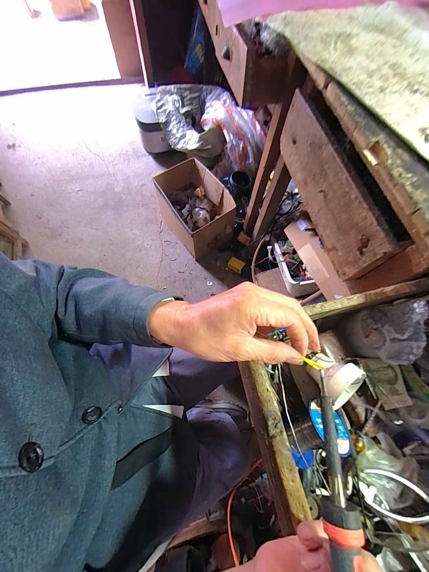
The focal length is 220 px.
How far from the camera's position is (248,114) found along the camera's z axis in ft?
3.560

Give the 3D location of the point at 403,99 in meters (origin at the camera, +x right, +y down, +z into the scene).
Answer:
(0.284, -0.281, 0.326)

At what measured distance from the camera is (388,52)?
0.376m

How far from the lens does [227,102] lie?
3.693 feet

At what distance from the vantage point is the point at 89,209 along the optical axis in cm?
117.4

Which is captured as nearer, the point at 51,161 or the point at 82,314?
the point at 82,314

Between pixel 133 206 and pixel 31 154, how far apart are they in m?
0.670

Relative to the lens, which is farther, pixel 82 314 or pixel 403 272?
pixel 403 272

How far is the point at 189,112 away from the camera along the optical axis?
3.913ft

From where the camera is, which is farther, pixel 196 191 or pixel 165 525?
pixel 196 191

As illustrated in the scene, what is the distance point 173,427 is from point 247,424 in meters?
0.552

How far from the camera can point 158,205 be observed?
1.260 meters

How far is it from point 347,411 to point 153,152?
1.526 m

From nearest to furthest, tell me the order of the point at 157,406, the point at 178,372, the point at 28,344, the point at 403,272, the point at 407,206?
the point at 28,344, the point at 407,206, the point at 403,272, the point at 157,406, the point at 178,372

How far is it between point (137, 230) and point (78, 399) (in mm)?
1021

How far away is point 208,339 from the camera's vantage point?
0.203 m

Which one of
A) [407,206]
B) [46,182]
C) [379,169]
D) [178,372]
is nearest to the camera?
[407,206]

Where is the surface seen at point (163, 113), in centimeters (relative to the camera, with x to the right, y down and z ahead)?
(-26.8, -90.8, 114.4)

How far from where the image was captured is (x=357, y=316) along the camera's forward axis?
1.175 feet

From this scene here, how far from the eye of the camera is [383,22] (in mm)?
415

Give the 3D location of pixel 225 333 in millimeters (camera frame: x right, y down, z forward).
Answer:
(10, 43, 198)

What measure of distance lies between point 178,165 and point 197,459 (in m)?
1.104

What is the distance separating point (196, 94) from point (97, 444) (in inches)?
60.87
